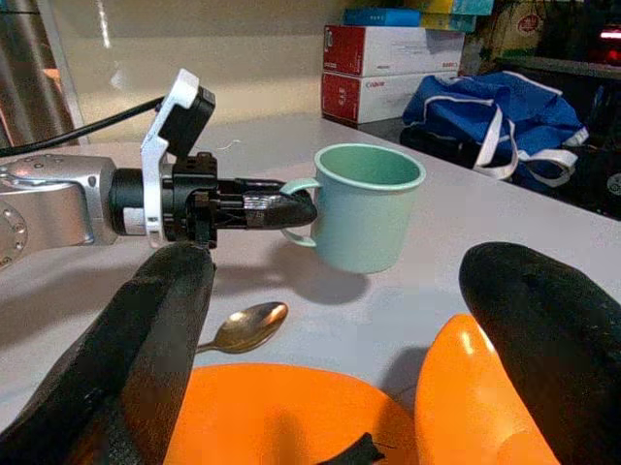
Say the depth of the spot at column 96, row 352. 0.060 metres
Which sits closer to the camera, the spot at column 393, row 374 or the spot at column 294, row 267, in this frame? the spot at column 393, row 374
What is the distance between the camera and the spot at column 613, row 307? 0.066 metres
